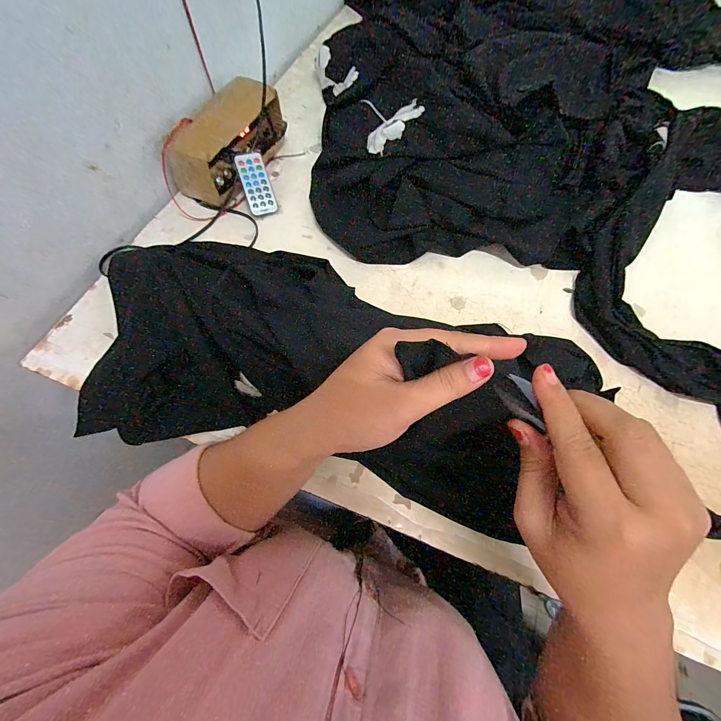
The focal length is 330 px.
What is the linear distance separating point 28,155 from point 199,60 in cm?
26.5

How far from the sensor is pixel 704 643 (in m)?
0.29

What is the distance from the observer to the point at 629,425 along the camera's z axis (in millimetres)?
155

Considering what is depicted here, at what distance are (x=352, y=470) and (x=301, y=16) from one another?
2.697 feet

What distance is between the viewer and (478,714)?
0.661ft

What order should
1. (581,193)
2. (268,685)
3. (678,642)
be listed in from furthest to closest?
(581,193)
(678,642)
(268,685)

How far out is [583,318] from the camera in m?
0.42

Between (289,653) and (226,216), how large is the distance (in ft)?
1.62

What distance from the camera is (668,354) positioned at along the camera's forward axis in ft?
1.26

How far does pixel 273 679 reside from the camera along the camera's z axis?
0.17 m

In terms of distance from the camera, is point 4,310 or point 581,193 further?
point 581,193

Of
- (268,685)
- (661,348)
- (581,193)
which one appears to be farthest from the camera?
(581,193)

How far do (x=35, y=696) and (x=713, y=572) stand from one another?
1.642 feet

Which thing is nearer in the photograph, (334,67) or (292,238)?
(292,238)

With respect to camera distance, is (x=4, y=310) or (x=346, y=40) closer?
(x=4, y=310)

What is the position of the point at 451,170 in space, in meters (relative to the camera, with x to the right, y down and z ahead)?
(0.128, -0.265, 0.463)

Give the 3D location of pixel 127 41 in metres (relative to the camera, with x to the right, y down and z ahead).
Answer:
(-0.259, -0.355, 0.369)

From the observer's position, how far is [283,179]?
20.28 inches

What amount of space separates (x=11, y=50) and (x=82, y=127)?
0.07 metres

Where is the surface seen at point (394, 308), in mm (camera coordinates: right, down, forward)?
(44, -67, 425)

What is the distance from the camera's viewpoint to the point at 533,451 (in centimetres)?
18.7

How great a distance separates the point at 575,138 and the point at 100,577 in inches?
27.03

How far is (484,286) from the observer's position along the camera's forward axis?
0.45m
